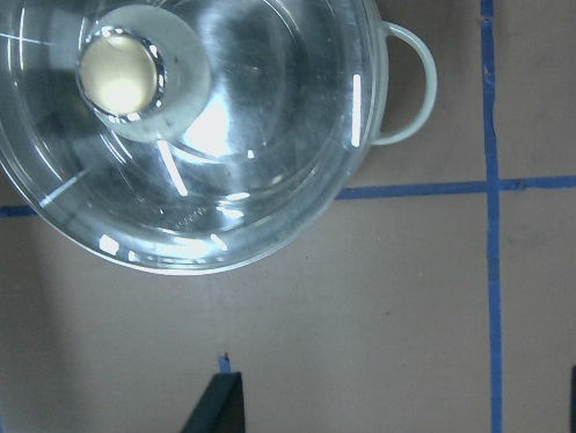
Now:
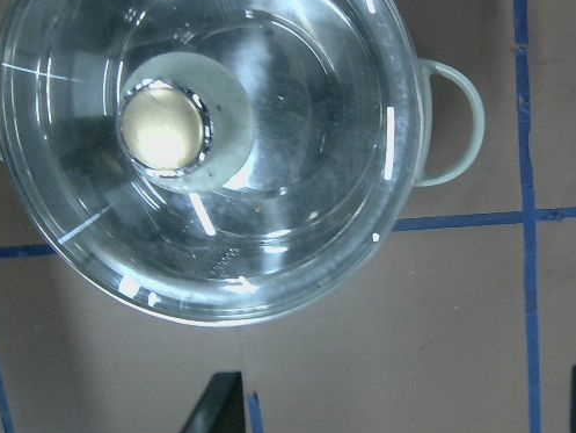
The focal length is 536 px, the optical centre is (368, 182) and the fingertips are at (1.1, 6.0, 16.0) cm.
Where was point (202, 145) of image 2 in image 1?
[156, 91]
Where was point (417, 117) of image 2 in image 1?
[370, 75]
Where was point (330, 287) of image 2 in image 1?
[288, 239]
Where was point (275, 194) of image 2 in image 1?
[243, 157]
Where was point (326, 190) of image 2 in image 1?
[291, 154]
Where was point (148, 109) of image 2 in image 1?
[105, 55]
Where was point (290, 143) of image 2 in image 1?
[258, 107]
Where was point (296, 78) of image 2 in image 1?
[264, 44]
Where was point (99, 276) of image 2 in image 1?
[79, 235]
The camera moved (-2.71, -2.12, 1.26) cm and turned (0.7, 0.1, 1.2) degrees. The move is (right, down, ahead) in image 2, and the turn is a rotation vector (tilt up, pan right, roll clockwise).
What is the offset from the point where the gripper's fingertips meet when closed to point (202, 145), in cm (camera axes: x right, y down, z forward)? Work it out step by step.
Same point in image 1: (156, 91)
Lens distortion: small
With the camera's turn undone = (156, 91) rotated by (-0.7, -0.1, -1.2) degrees = (154, 102)
Disparity in x = 154 - 202 = -48 px
Pixels from centre = 154 - 368 = -214 px
Depth = (focal length * move right - pixels from centre * move ahead) / disparity = (536 * (-2.71) - (-214) * 1.26) / (-48) = (-1452.56 - (-269.64)) / (-48) = -1182.92 / (-48) = 24.6 cm
Right of the camera = (x - centre x) * depth / focal length = (202 - 368) * 24.6 / 536 = -7.6 cm
Down from the camera = (y - centre y) * depth / focal length = (145 - 182) * 24.6 / 536 = -1.7 cm
From the fingertips = (right, down, depth) - fingertips = (-7.6, -1.7, 24.6) - (1.1, 6.0, 16.0) = (-8.7, -7.7, 8.6) cm
If I closed now, would that point be between the fingertips? no
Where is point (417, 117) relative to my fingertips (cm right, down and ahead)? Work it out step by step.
Same point in image 1: (370, 75)
Lens distortion: small
With the camera's turn undone = (370, 75) rotated by (-0.7, -0.1, -1.2) degrees = (367, 82)
Disparity in x = 367 - 417 = -50 px
Pixels from centre = 367 - 368 = -1 px
Depth = (focal length * move right - pixels from centre * move ahead) / disparity = (536 * (-2.71) - (-1) * 1.26) / (-50) = (-1452.56 - (-1.26)) / (-50) = -1451.3 / (-50) = 29.0 cm
Right of the camera = (x - centre x) * depth / focal length = (417 - 368) * 29.0 / 536 = 2.7 cm
Down from the camera = (y - centre y) * depth / focal length = (117 - 182) * 29.0 / 536 = -3.5 cm
From the fingertips = (right, down, depth) - fingertips = (2.7, -3.5, 29.0) - (1.1, 6.0, 16.0) = (1.6, -9.5, 13.0) cm
If I closed now, would that point be between the fingertips? no
